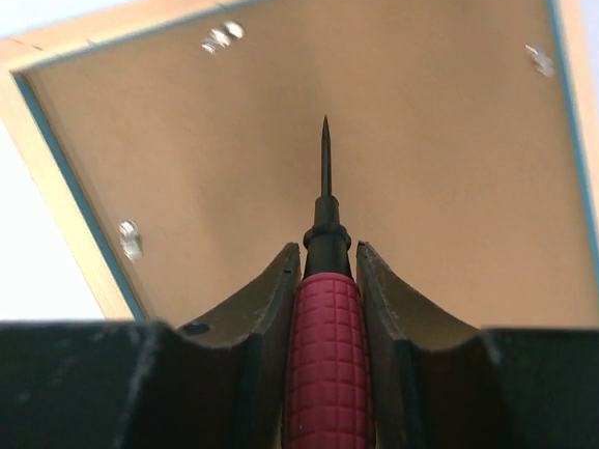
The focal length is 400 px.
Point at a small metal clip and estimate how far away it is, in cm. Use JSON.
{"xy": [130, 236], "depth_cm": 23.2}
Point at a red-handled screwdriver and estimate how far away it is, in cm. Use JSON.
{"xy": [327, 407], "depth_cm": 8.5}
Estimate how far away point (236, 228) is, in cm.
24.5
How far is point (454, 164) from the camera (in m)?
0.267
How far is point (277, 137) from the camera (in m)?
0.237
